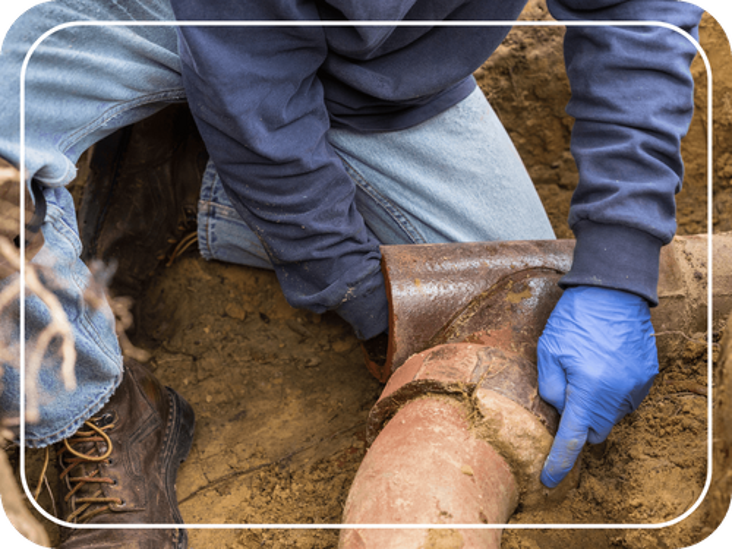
The camera sees the denim pant leg at (x=410, y=188) at a depth of 0.88 meters.
In camera coordinates, the brown leather work boot at (x=142, y=195) has a depth of 0.94 meters.
Of the point at (x=100, y=210) and the point at (x=665, y=125), nearest the camera position is the point at (x=665, y=125).
Along the camera's viewing axis, the point at (x=155, y=32) is 0.78 meters out.
The distance from the camera to the blue latex glove is 0.70 meters.
